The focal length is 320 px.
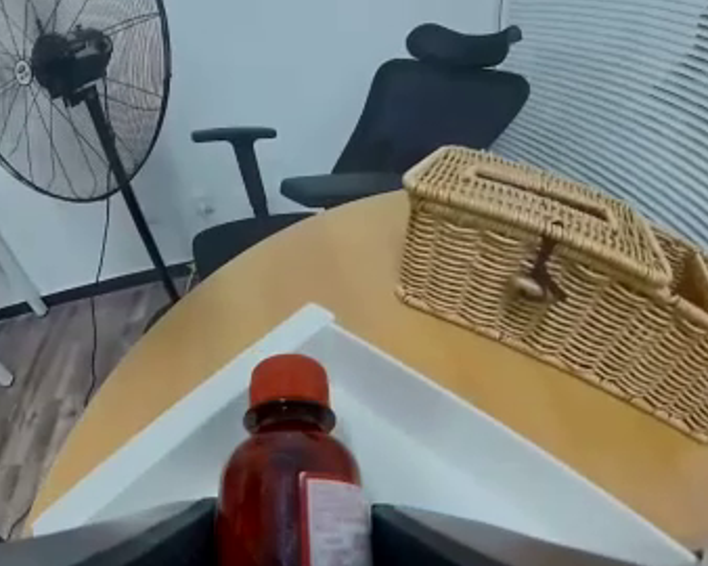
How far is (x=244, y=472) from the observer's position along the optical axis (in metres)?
0.075

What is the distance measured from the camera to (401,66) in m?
0.922

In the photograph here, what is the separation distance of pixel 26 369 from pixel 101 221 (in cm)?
78.1

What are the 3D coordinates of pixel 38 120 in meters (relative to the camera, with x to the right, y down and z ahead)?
(-0.777, -0.471, 0.556)

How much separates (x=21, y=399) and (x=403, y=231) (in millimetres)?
1584

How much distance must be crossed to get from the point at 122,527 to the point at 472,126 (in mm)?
881

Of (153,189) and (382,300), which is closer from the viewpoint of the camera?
(382,300)

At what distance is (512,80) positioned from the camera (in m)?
0.684

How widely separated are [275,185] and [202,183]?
30.0 cm

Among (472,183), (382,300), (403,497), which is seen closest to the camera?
(403,497)

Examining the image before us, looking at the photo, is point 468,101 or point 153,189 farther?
point 153,189

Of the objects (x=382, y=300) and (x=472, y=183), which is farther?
(x=382, y=300)

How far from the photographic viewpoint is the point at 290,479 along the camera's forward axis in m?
0.072

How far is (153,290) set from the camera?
135.0 centimetres

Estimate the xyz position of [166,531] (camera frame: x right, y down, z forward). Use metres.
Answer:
(-0.043, 0.057, 0.051)

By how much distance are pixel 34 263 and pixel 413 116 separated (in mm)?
1732

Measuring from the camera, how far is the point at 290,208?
1.349 m

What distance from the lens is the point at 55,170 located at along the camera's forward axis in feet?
2.194

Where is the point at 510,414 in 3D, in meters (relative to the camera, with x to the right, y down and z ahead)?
(0.102, 0.079, 0.185)

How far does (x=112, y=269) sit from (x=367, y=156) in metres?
1.285

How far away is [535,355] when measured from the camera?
218 millimetres

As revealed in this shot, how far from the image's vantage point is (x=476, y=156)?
0.265 m

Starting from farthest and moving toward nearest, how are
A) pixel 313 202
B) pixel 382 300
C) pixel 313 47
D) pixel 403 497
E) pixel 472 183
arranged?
pixel 313 47 → pixel 313 202 → pixel 382 300 → pixel 472 183 → pixel 403 497
